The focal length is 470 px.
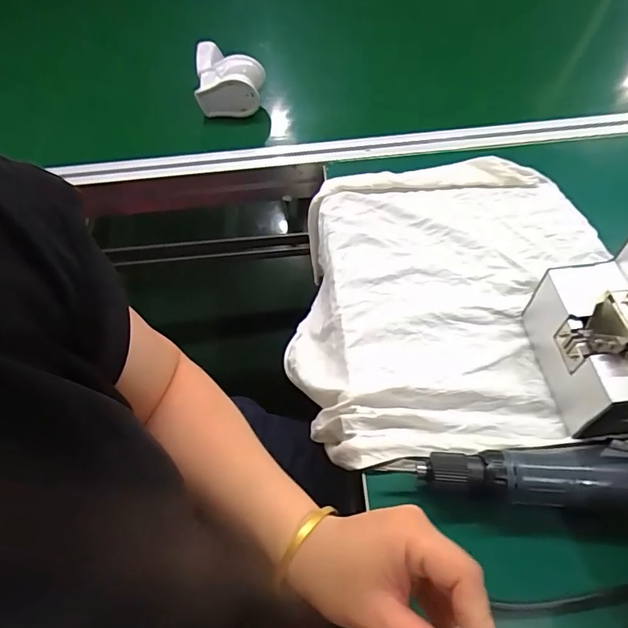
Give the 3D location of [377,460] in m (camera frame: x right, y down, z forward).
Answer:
(0.054, 0.124, 0.400)

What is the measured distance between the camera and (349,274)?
1.665 feet

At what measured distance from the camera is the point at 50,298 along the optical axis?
0.810ft

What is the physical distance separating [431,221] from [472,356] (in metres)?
0.172

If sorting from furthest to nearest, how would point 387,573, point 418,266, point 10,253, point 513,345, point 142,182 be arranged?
point 142,182, point 418,266, point 513,345, point 387,573, point 10,253

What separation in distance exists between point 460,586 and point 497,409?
194 millimetres

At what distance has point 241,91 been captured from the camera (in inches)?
24.74

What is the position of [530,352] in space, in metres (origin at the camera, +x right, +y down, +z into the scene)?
(0.206, 0.036, 0.448)

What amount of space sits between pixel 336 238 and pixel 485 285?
0.554 ft

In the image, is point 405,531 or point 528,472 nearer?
point 405,531

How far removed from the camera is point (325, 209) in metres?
0.562

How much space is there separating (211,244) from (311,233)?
2.203ft

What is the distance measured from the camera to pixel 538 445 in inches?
15.50

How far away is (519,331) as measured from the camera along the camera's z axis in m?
0.461

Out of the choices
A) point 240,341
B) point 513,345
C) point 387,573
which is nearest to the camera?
point 387,573

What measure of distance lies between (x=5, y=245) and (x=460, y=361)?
0.366m

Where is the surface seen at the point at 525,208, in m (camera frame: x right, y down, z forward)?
(0.244, -0.122, 0.545)

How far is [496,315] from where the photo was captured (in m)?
0.471

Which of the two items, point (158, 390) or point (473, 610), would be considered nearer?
point (473, 610)

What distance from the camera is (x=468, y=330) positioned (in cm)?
46.6

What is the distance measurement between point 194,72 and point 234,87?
76 mm

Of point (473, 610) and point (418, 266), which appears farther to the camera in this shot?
point (418, 266)

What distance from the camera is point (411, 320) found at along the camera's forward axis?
470 millimetres
